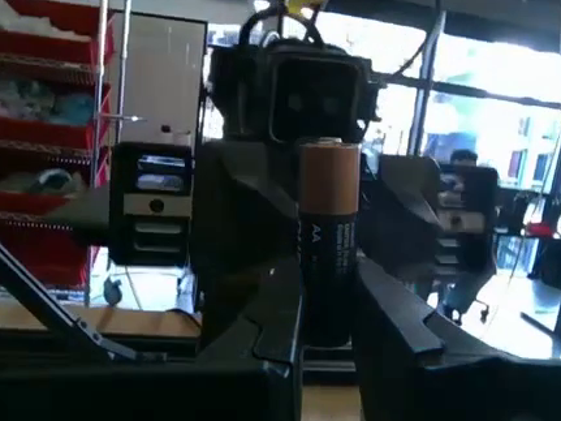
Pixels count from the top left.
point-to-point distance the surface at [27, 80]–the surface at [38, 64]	0.17 meters
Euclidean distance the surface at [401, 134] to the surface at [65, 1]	2.54 meters
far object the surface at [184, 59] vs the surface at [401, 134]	The surface at [401, 134]
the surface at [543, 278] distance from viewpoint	3.45 meters
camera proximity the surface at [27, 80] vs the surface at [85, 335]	The surface at [85, 335]
